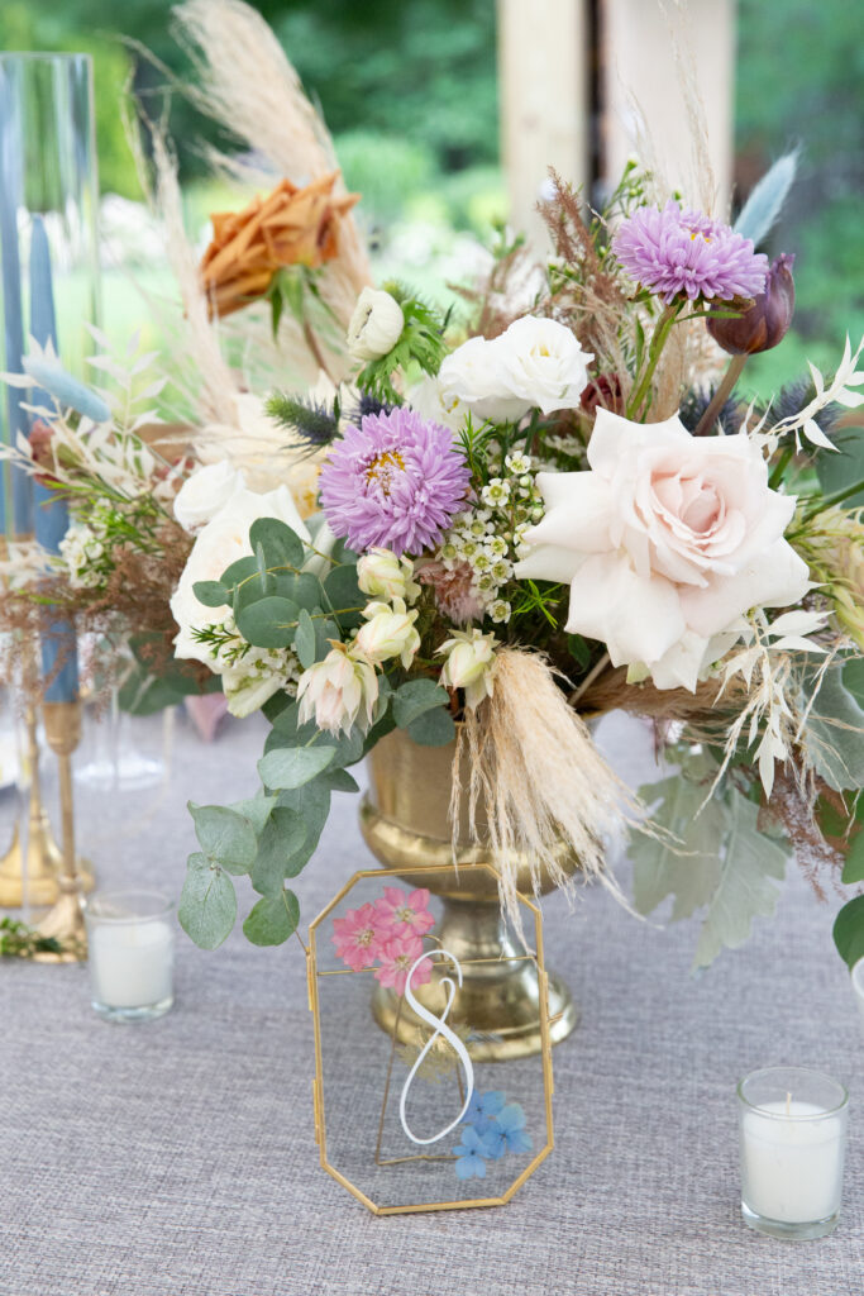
The span of the clear glass votive holder at pixel <792, 1151> from edge to edge is 4.0 cm.
The image puts the gold candlestick holder at pixel <68, 872> at a depth of 97.0 cm.
The estimate for the length of the gold candlestick holder at pixel <68, 872> is 12.7 cm.
